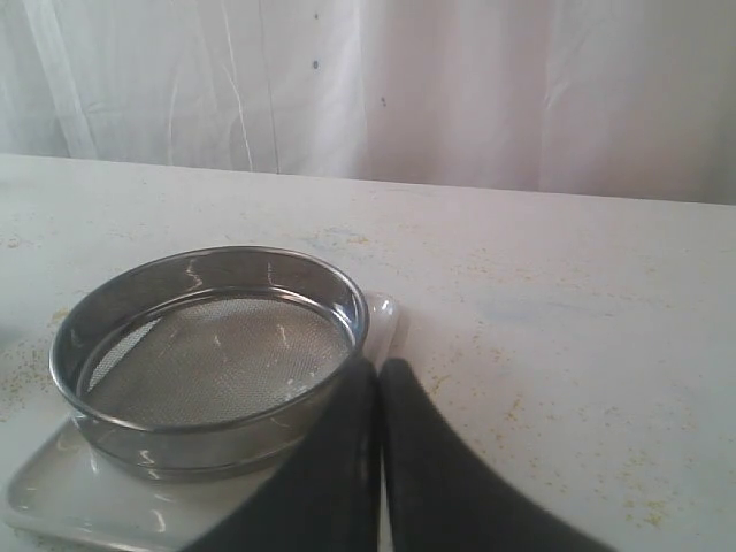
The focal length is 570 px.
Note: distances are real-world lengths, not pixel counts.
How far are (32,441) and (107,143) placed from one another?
0.724m

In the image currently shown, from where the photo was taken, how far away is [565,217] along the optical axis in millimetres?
643

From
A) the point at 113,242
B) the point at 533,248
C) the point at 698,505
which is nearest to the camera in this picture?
the point at 698,505

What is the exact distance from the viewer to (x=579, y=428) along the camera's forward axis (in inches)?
14.27

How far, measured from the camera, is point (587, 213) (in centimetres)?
65.4

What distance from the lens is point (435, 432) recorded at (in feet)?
0.281

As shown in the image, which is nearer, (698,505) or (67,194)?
(698,505)

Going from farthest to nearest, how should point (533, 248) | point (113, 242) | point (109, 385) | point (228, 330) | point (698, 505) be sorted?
point (113, 242) → point (533, 248) → point (228, 330) → point (109, 385) → point (698, 505)

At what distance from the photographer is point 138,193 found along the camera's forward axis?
76.9 centimetres

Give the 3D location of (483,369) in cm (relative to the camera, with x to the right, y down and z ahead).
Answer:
(8.5, 8.5, 41.5)

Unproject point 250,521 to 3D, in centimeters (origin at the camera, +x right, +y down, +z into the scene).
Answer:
(-1.3, 3.1, 6.6)

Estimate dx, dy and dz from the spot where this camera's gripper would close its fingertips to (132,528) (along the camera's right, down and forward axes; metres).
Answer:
(-0.127, 0.114, 0.188)

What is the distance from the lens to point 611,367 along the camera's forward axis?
1.354 feet

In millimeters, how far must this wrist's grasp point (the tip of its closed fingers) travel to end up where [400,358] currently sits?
313

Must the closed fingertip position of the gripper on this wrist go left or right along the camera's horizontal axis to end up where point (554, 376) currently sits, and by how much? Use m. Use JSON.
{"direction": "right", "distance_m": 0.132}

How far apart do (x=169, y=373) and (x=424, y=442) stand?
371 millimetres

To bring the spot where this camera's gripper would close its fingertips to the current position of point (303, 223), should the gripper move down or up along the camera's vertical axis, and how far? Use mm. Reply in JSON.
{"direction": "up", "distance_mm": 68}

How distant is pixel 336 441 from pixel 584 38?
70.5 centimetres

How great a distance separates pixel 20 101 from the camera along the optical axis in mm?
1003

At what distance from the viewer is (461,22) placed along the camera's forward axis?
70.9cm

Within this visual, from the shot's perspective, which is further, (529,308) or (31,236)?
(31,236)

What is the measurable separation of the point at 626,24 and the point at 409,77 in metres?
0.262

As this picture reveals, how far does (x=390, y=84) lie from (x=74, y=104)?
562mm

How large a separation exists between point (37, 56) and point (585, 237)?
90.5 cm

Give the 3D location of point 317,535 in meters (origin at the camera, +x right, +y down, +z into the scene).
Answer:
(-0.005, 0.030, 0.061)

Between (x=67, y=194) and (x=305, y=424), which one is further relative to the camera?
(x=67, y=194)

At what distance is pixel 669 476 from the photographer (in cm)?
32.8
